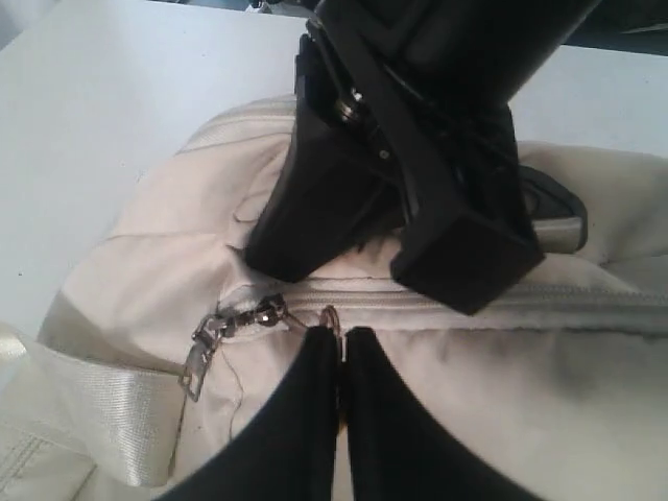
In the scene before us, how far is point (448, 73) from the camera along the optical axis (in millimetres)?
141

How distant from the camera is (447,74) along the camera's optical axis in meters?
0.14

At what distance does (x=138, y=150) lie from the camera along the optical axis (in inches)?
18.51

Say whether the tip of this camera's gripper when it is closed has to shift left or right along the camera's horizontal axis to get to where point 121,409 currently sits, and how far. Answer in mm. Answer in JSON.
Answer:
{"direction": "left", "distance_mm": 91}

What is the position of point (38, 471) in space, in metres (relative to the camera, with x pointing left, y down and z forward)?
(0.138, 0.114, 0.242)

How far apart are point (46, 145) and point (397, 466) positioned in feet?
1.68

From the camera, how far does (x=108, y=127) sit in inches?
19.51

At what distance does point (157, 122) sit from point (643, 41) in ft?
2.66

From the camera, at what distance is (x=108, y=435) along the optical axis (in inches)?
8.74

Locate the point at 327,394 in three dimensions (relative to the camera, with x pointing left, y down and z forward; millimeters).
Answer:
(1, 29, 88)

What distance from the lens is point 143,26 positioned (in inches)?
24.68

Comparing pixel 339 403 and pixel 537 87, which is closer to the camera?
pixel 339 403

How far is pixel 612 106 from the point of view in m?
0.46

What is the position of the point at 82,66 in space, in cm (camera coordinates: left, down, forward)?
(27.7, -17.9, 57.5)

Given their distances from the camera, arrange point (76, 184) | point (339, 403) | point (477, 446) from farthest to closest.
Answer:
point (76, 184) > point (477, 446) > point (339, 403)

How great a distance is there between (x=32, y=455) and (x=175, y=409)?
0.245 feet

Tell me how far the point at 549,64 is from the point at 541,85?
3.7 cm

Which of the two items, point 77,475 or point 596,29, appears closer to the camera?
point 77,475

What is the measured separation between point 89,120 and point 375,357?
494mm

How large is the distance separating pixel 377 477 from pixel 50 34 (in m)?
0.72

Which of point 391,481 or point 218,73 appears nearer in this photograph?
point 391,481

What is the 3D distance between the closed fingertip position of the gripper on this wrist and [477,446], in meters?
0.13

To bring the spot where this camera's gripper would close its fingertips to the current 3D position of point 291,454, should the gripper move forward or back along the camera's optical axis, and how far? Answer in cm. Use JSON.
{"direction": "back", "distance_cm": 5.1}

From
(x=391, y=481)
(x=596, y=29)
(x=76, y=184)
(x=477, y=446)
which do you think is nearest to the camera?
(x=391, y=481)

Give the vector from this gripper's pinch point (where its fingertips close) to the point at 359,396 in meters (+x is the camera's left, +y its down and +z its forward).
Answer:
(-0.003, -0.003, -0.032)

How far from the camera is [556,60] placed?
51.4cm

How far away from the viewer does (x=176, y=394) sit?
0.786 ft
